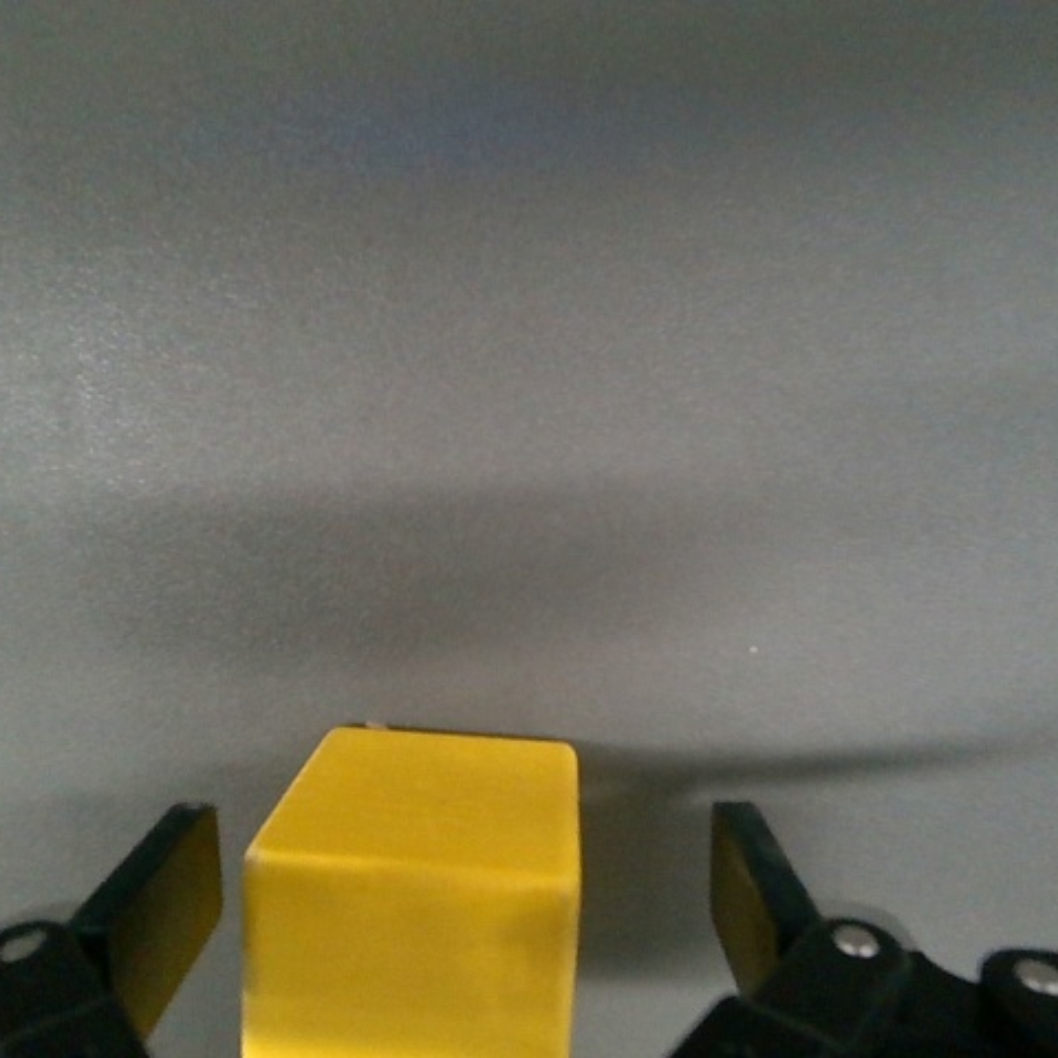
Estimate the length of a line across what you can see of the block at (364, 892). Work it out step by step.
Actual span: about 4.8 cm
Endpoints: (243, 892), (580, 892)
Span in the image = 580 - 243 = 337 px
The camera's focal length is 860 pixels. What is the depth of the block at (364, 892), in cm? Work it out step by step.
Distance from the camera = focal length * actual span / span in the image = 860 * 4.8 / 337 = 12.2 cm
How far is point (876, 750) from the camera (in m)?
0.17
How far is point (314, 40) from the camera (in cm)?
15.1
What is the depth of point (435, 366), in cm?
15.9
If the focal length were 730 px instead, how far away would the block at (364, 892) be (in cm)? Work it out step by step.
Distance from the camera = focal length * actual span / span in the image = 730 * 4.8 / 337 = 10.4 cm
